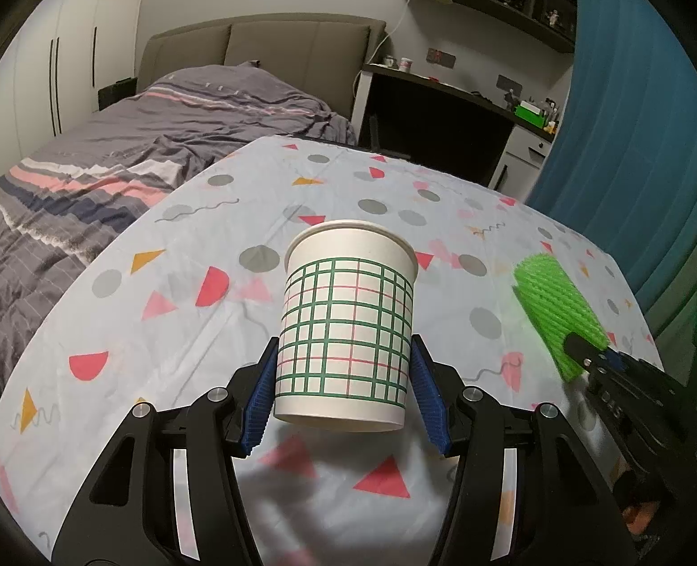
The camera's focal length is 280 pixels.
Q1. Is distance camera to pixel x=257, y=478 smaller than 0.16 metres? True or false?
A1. true

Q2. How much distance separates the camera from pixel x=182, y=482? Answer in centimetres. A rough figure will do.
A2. 9 centimetres

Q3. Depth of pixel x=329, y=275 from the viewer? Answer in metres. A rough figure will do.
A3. 0.10 metres

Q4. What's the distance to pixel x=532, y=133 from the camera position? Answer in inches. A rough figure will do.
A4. 35 inches

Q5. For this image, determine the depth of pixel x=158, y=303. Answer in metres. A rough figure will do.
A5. 0.16 metres

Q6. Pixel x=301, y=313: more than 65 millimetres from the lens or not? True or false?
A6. true

